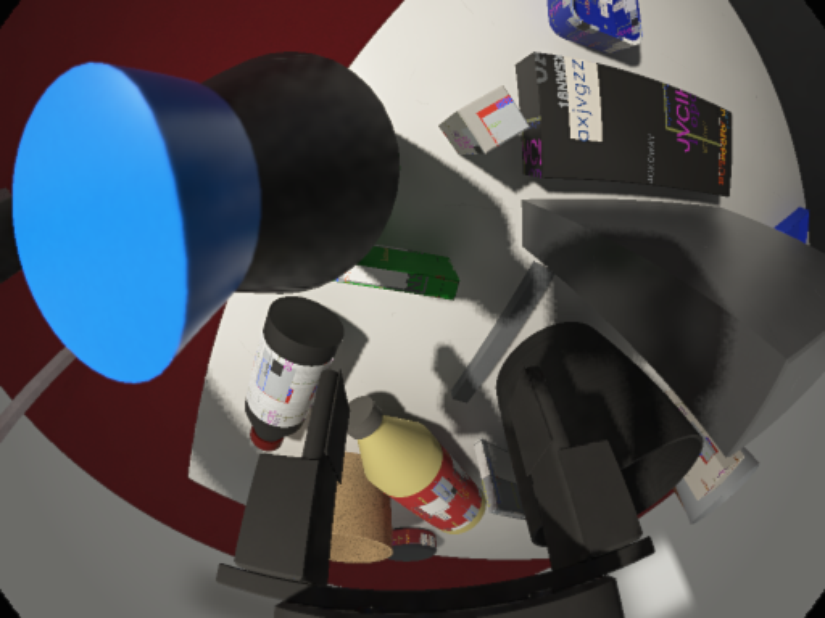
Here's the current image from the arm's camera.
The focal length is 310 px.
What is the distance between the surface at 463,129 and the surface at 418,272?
7 cm
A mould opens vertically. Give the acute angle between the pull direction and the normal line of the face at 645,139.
0°
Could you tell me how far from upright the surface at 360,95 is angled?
26°
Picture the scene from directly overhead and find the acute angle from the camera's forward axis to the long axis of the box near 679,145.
89°
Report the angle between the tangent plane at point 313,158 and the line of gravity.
26°
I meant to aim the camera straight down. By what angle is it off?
28°
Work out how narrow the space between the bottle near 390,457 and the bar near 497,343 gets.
3 cm
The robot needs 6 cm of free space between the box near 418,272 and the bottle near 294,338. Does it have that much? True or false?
false
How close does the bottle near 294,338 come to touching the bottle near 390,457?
2 cm
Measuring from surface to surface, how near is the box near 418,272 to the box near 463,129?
6 cm
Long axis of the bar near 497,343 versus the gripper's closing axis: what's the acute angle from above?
66°
